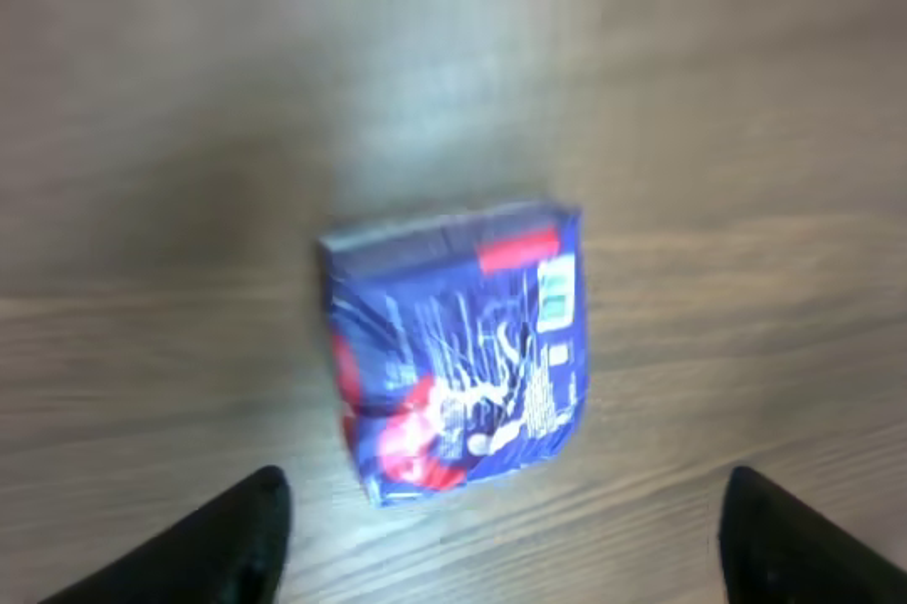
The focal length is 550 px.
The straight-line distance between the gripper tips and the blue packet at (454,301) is 15.0cm.
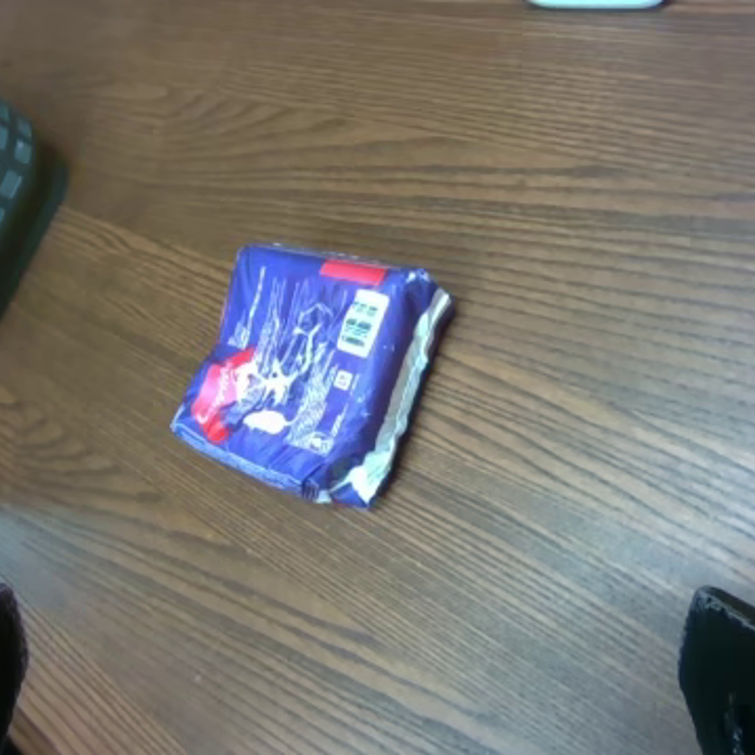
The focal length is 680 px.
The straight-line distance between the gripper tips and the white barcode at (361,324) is 26.0cm.
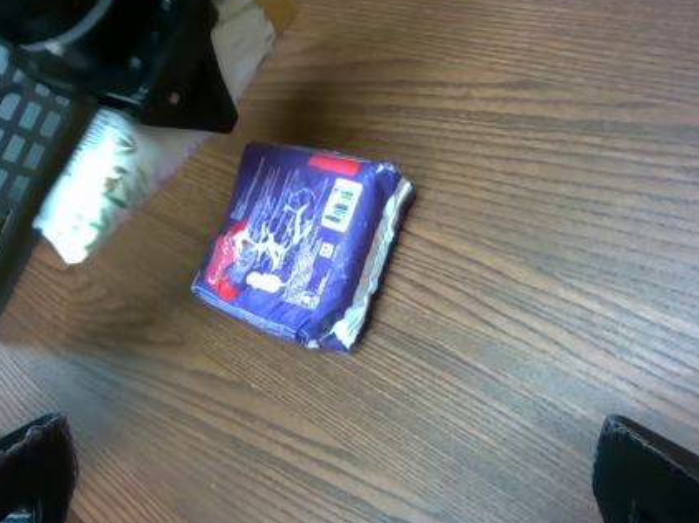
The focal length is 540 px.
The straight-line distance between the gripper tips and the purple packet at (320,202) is 26.8cm.
